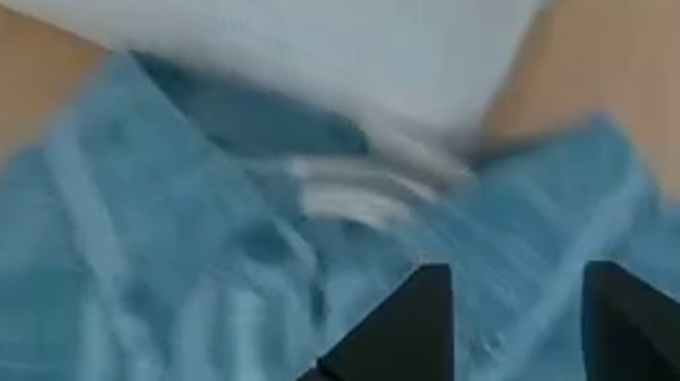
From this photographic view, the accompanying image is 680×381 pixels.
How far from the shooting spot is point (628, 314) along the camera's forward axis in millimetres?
85

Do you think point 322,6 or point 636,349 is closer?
point 636,349

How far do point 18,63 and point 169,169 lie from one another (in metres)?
0.144

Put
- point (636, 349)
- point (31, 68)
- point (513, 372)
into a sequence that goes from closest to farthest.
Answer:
point (636, 349)
point (513, 372)
point (31, 68)

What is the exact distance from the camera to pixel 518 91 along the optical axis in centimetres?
36.2

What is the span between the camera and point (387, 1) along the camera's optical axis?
0.226 m

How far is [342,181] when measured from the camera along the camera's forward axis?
281mm

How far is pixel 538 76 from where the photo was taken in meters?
0.365

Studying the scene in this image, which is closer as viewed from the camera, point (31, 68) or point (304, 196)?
point (304, 196)

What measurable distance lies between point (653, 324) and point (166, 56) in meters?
0.283

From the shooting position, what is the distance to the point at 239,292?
241 mm

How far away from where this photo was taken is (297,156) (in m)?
0.292

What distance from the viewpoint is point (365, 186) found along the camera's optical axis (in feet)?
0.913

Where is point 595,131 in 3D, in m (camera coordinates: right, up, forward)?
(0.094, 0.022, 0.289)

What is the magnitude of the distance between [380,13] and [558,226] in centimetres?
9.0

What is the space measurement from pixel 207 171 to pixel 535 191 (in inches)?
4.25

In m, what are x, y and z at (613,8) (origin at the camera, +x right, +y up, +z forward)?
(0.134, 0.089, 0.381)
